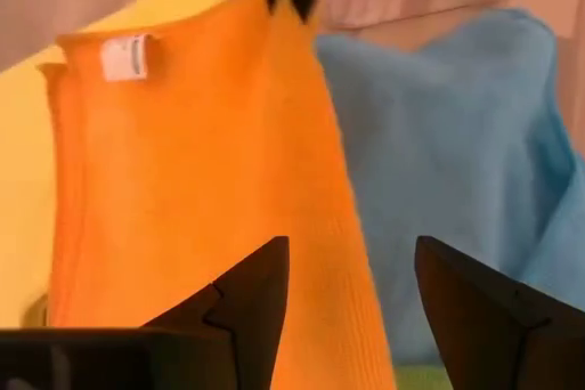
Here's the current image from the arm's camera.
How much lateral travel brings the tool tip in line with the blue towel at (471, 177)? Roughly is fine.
Approximately 6 cm to the right.

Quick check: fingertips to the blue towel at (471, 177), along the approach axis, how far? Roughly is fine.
Roughly 7 cm ahead of the tips.

